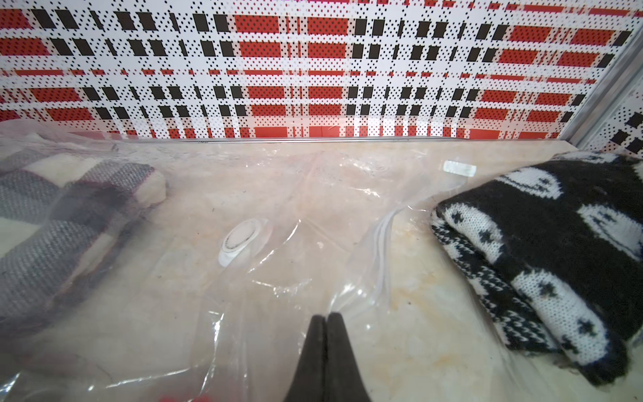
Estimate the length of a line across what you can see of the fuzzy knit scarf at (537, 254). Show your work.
Real size ≈ 20.3 cm
Edges: (537, 164), (537, 352)
Size in the image = 352 − 164 = 188 px
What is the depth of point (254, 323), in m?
0.207
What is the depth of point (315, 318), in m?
0.099
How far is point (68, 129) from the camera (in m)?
0.441
